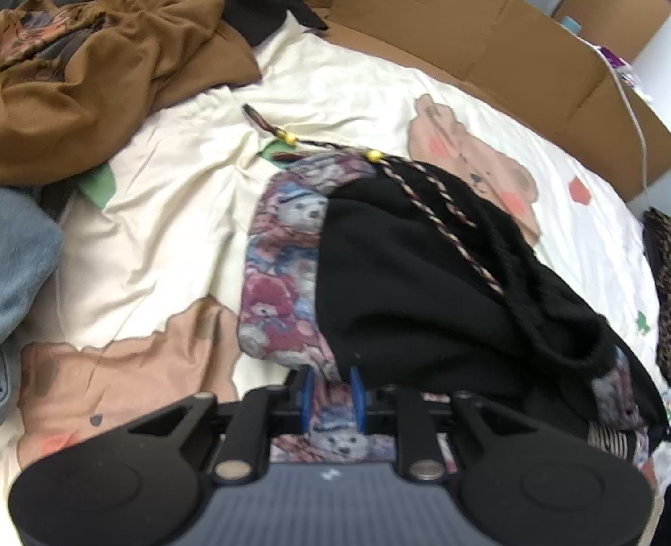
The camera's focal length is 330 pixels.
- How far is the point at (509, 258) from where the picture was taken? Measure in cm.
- 22.2 cm, roughly.
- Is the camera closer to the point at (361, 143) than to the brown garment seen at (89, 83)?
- no
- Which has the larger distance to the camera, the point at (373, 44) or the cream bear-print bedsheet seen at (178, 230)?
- My answer is the point at (373, 44).
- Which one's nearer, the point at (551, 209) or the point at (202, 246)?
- I'd say the point at (202, 246).
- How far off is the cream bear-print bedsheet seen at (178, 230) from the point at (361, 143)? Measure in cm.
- My estimate is 20.1 cm.
